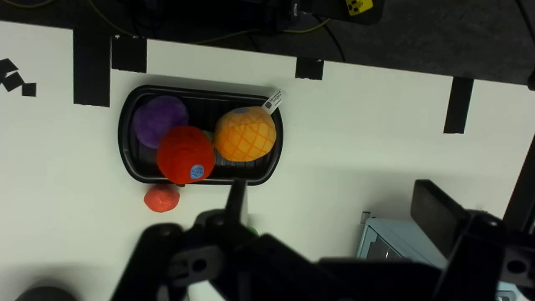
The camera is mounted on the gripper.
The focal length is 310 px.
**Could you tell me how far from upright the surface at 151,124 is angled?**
About 70°.

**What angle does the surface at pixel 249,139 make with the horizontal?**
About 1°.

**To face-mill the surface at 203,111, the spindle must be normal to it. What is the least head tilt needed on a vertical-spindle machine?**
About 1°.

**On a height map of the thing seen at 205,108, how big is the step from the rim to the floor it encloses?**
About 1.7 centimetres.

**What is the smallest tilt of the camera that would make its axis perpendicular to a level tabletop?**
About 20°.

